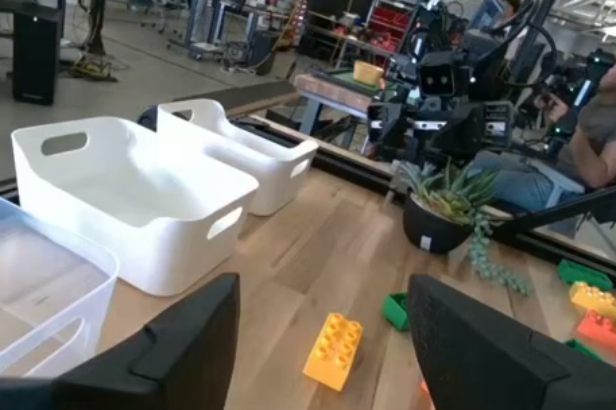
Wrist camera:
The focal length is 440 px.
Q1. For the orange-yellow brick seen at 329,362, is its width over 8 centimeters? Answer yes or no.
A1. no

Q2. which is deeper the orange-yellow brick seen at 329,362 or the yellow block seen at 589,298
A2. the yellow block

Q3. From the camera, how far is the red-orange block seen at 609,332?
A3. around 50.0 centimeters

